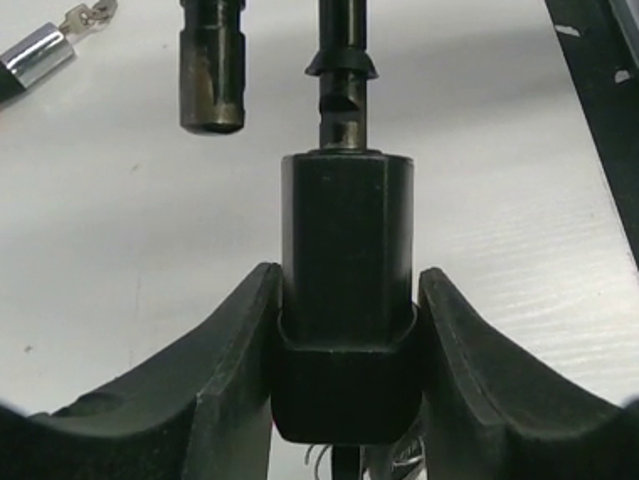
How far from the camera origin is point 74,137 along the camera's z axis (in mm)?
396

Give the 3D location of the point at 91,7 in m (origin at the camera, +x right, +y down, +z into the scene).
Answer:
(-0.157, -0.160, 0.451)

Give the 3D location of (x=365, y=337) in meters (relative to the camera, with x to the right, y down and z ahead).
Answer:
(0.008, 0.016, 0.106)

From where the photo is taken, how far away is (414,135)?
1.132ft

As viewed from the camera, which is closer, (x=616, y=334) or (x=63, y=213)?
(x=616, y=334)

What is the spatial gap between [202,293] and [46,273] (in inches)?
3.55

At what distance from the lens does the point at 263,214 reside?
341mm

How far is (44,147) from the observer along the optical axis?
39.7 cm

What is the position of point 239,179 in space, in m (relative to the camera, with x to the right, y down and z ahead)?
(-0.043, -0.033, 0.356)

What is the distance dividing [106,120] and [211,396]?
34.9cm

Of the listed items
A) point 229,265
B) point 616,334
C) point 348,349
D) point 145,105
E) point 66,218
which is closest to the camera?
point 348,349

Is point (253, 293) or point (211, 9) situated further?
point (253, 293)

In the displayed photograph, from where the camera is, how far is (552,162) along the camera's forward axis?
320mm

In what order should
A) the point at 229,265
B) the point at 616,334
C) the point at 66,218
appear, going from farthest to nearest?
1. the point at 66,218
2. the point at 229,265
3. the point at 616,334

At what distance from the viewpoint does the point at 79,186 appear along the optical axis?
0.377m

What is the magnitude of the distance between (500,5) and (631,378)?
22.7 cm

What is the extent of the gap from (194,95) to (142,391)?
3.8 centimetres

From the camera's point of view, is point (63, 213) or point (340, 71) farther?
point (63, 213)

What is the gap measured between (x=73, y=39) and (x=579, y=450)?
0.461 m

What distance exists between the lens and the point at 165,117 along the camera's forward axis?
1.277 feet

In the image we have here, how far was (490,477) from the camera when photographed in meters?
0.067

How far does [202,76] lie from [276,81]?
0.308 m

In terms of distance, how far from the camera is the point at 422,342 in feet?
0.378
